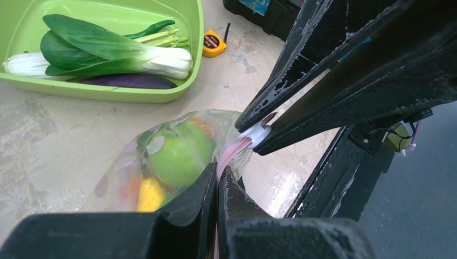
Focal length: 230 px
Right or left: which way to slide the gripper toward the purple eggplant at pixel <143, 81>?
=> left
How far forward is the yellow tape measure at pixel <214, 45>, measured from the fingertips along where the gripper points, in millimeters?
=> 408 mm
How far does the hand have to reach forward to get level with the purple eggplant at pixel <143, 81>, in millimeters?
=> 265 mm
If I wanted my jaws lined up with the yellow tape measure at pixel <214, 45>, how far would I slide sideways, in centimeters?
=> 3 cm left
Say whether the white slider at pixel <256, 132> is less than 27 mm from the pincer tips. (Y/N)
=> N
